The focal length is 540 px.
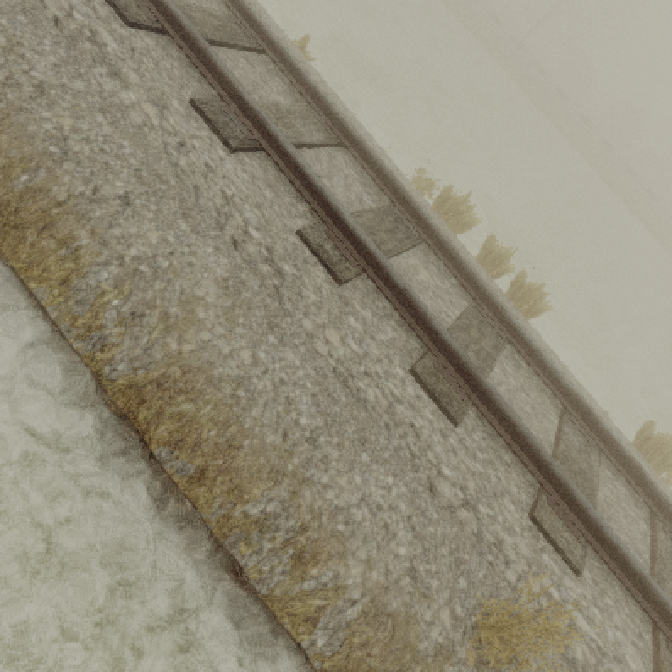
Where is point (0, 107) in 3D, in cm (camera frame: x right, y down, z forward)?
(-216, -147, 339)

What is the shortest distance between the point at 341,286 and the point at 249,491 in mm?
1816

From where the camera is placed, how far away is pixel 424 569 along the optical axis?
11.1 ft

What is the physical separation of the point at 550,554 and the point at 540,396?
1.92 meters

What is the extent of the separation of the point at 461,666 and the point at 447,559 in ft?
1.94

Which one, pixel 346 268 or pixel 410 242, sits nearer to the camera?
pixel 346 268

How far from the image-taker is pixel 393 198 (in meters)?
5.93

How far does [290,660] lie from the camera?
10.3 ft

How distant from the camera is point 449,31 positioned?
89.4 feet

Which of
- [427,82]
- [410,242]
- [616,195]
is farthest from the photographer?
[616,195]

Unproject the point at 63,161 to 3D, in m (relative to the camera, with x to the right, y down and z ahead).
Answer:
(-1.77, -1.13, 3.42)

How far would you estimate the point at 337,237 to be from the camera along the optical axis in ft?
15.1

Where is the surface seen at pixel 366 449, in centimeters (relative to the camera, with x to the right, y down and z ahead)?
(20, 76, 364)

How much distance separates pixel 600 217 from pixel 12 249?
24.8 metres

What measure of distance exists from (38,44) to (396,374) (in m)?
3.55

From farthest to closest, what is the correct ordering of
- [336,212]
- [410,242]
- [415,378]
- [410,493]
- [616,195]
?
1. [616,195]
2. [410,242]
3. [336,212]
4. [415,378]
5. [410,493]

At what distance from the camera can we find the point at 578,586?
13.4 feet

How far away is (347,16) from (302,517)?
1652 centimetres

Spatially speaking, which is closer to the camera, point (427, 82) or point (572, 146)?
point (427, 82)

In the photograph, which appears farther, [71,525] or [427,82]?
[427,82]

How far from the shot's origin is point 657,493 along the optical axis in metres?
5.63

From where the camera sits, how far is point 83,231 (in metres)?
3.31

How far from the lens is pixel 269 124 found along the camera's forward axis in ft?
15.1
